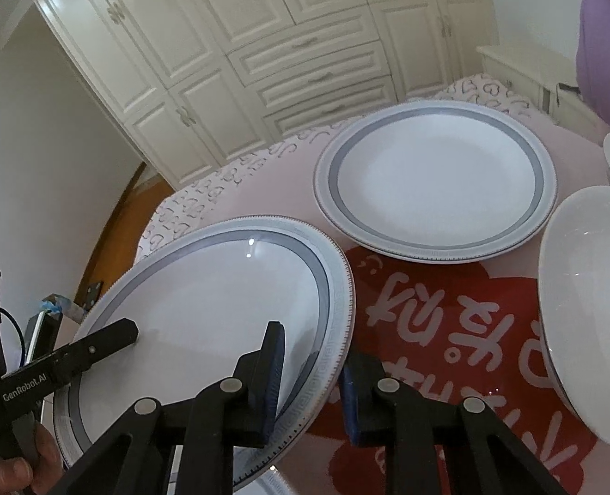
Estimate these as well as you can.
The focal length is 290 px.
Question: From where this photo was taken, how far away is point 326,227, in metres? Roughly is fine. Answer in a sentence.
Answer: The z-distance from the camera to point 326,227 is 0.23 m.

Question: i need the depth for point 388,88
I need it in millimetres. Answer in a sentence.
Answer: The distance from the camera to point 388,88 is 1375 mm.

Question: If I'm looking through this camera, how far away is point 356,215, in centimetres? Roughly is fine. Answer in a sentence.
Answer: The depth of point 356,215 is 22 cm.

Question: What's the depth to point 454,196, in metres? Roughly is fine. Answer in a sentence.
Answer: Point 454,196 is at a depth of 0.20 m.

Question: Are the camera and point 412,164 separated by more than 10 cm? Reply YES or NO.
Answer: YES

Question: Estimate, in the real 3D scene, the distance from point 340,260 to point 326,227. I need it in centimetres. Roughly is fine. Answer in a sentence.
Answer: From point 340,260 to point 326,227 it is 10 cm.

